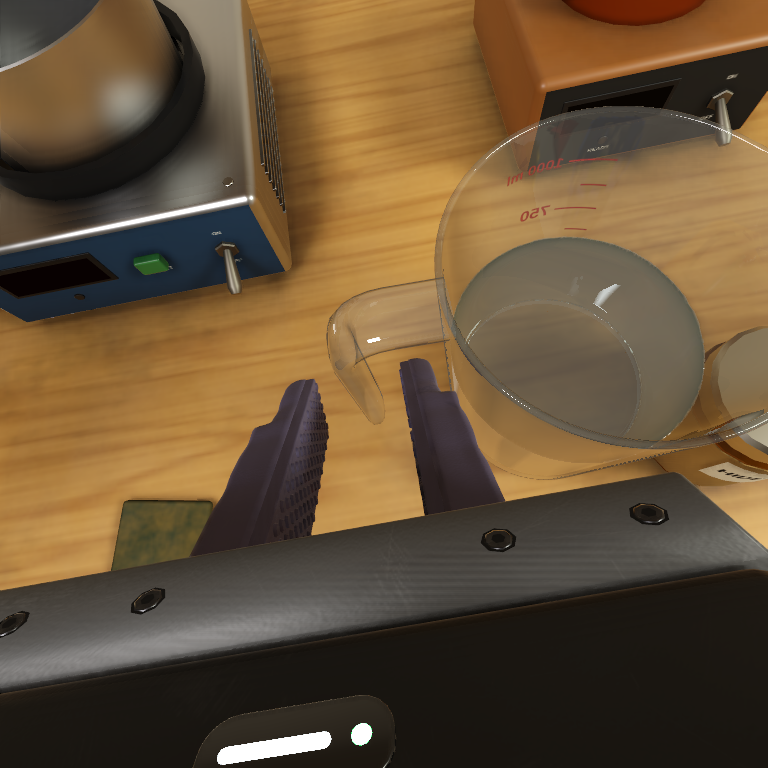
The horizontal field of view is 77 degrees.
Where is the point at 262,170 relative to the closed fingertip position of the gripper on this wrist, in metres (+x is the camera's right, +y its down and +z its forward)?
(-0.063, -0.130, 0.095)

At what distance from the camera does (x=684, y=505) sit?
0.066 m

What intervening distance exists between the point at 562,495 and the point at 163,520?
10.43 inches

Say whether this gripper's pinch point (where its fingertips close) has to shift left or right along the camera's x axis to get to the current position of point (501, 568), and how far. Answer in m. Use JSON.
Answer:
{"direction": "right", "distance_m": 0.023}

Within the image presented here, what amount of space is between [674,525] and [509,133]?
33.0cm

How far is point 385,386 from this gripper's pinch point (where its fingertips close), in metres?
0.111

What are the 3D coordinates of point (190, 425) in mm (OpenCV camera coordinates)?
(-121, 26, 301)

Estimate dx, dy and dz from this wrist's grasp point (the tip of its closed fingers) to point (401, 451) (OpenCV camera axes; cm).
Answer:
(1.8, 3.4, 9.7)

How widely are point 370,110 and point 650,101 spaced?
192mm

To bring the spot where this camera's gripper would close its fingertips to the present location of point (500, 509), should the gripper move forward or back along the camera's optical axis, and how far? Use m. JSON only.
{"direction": "back", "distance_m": 0.113}

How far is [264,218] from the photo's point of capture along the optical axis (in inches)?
10.63

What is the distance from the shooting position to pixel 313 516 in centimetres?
13.5

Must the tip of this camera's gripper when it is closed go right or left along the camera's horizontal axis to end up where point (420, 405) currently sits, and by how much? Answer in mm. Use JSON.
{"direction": "right", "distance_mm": 19}

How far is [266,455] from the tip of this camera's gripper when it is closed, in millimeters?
64

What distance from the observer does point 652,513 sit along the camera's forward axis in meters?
0.065

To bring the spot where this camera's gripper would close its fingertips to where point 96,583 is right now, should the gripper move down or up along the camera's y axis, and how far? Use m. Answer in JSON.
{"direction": "down", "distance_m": 0.025}

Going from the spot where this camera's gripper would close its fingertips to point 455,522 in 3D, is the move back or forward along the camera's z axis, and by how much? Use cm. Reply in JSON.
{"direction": "back", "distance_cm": 11.4}

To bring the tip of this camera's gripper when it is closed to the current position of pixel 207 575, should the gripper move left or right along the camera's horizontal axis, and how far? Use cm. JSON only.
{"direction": "left", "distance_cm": 1.8}

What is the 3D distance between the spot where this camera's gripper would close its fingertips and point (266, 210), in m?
0.147

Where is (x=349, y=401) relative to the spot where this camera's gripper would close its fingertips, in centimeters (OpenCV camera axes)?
(-1.3, 0.5, 11.0)
